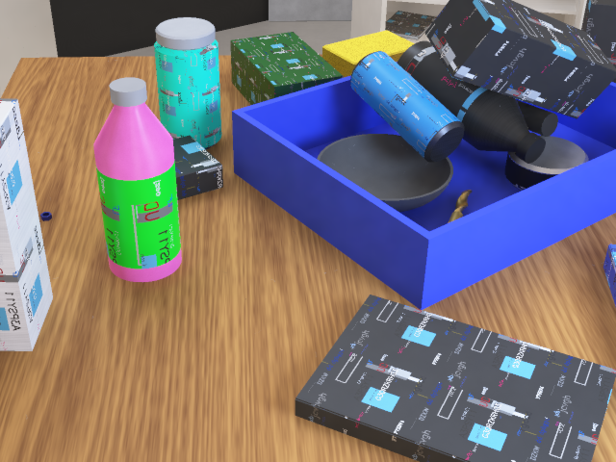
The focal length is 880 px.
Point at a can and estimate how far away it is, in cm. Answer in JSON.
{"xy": [407, 106], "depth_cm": 90.7}
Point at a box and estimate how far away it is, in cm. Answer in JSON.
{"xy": [521, 54], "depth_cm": 88.7}
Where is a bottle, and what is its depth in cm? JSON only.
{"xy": [474, 106], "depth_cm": 93.0}
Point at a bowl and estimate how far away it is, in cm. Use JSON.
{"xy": [388, 169], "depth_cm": 96.5}
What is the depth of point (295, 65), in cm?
107.3
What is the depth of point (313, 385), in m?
0.669
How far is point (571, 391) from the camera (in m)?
0.668
